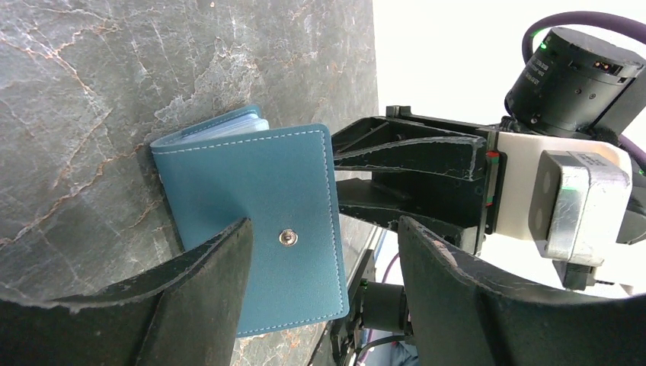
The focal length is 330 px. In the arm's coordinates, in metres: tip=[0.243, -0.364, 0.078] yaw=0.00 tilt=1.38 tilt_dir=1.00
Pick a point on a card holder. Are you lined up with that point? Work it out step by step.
Card holder: at (257, 175)
Spot straight below the gripper: (297, 225)
Offset right in the picture ≈ -0.016 m
Offset up in the picture ≈ 0.022 m
Picture right, in the arm's axes = (cos(yaw), sin(yaw)) = (cos(0.00), sin(0.00)) = (1.000, 0.000)
Picture up, in the arm's axes = (-sin(yaw), cos(yaw)) = (0.000, 1.000)
Move = offset right × picture right + offset up × picture up = -0.016 × (1.000, 0.000) + 0.022 × (0.000, 1.000) = (-0.016, 0.022) m
New position = tip + move = (0.243, -0.364) + (-0.016, 0.022) = (0.227, -0.342) m
Length of the move = √((-0.016)² + 0.022²) = 0.027 m
Lined up (within 0.02 m)? 0.027 ≥ 0.02, so no
